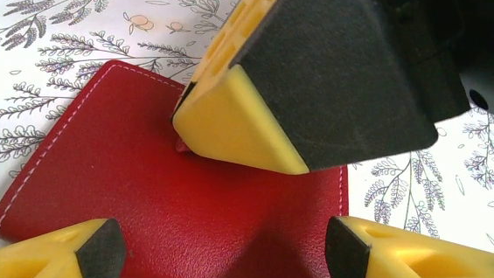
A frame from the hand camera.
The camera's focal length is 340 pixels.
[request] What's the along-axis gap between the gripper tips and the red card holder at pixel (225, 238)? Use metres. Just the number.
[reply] 0.009
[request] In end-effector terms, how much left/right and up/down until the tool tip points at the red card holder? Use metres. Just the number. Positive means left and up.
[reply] (-0.001, -0.011)
